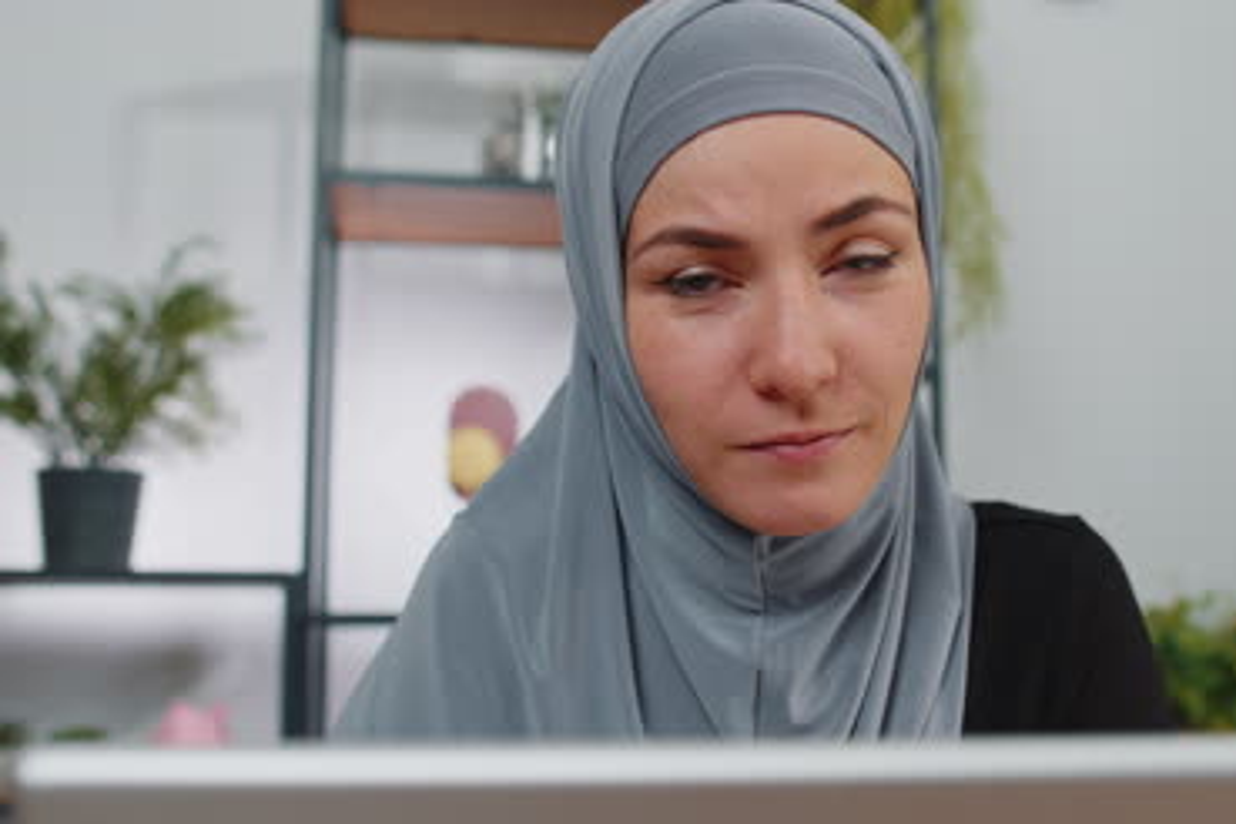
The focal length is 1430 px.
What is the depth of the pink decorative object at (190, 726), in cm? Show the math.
Edges: (154, 731), (227, 731)
Physical size ≈ 8.2 cm
Apparent size = 227 - 154 = 73 px
Distance from the camera = focal length · physical size / apparent size = 1430 · 8.2 / 73 = 160.6 cm
